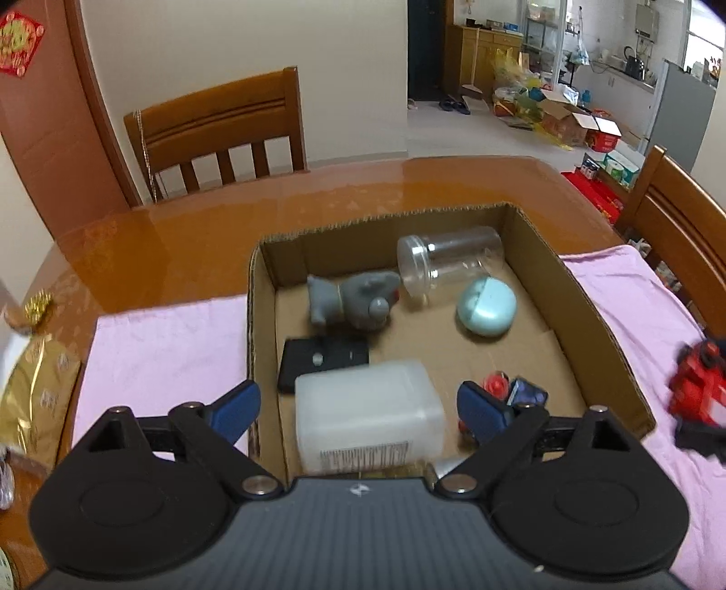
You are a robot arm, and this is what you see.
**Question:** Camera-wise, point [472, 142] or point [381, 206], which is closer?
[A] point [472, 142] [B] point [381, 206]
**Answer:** [B] point [381, 206]

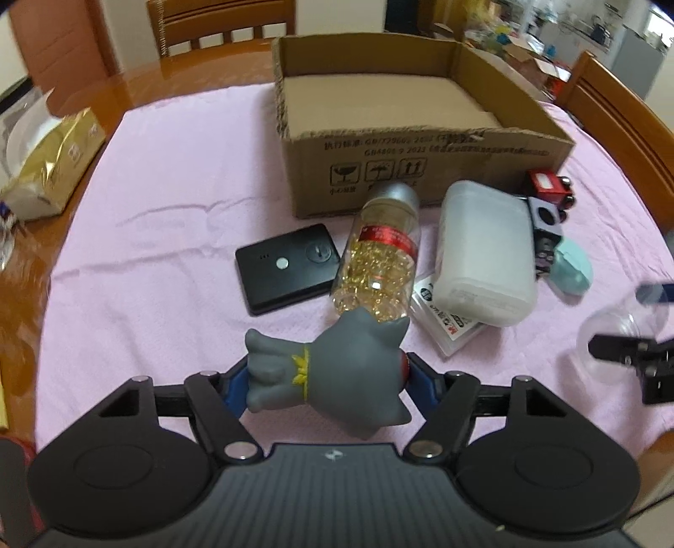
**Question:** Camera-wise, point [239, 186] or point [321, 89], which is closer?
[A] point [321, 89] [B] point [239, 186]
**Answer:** [B] point [239, 186]

